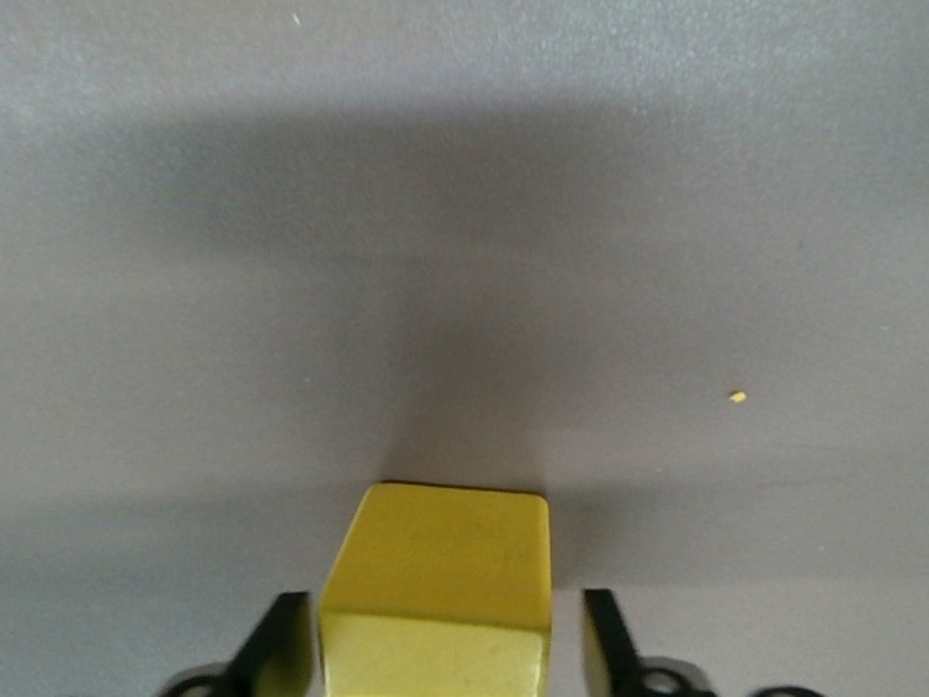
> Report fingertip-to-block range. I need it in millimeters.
28 millimetres
